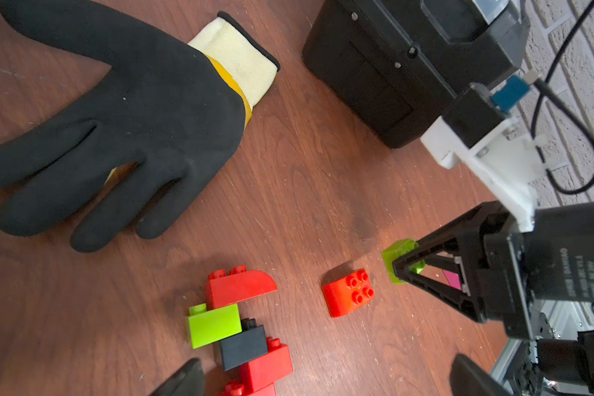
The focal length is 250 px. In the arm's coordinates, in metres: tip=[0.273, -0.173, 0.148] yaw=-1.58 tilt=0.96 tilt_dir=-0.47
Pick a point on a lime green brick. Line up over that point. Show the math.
Lime green brick: at (214, 324)
Where the gripper would land: (250, 343)
Gap right in the image: about -0.026 m
Gap up in the image: about 0.012 m
Image right, in the arm's axes = (cos(yaw), sin(yaw)) = (cos(-1.58), sin(-1.58)) = (-0.009, -1.000)
Image up, in the arm's axes = (-sin(yaw), cos(yaw)) = (1.000, -0.009)
Move = gap right * image right + gap up * image up = -0.026 * (-0.009, -1.000) + 0.012 * (1.000, -0.009) = (0.012, 0.026) m
Target = tip + move = (0.273, -0.173) + (0.012, 0.026) = (0.285, -0.147) m
Distance to move = sqrt(0.012^2 + 0.026^2) = 0.029 m
Lined up before the move (within 0.02 m)? 0.029 >= 0.02, so no
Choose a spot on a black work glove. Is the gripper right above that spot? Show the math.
Black work glove: at (164, 114)
Where the gripper would land: (250, 343)
Gap right in the image: about -0.083 m
Gap up in the image: about 0.162 m
Image right, in the arm's axes = (cos(yaw), sin(yaw)) = (cos(-1.58), sin(-1.58)) = (-0.009, -1.000)
Image up, in the arm's axes = (-sin(yaw), cos(yaw)) = (1.000, -0.009)
Move = gap right * image right + gap up * image up = -0.083 * (-0.009, -1.000) + 0.162 * (1.000, -0.009) = (0.163, 0.082) m
Target = tip + move = (0.273, -0.173) + (0.163, 0.082) = (0.436, -0.091) m
Distance to move = sqrt(0.163^2 + 0.082^2) = 0.182 m
Lined up (within 0.02 m)? 0.182 >= 0.02, so no
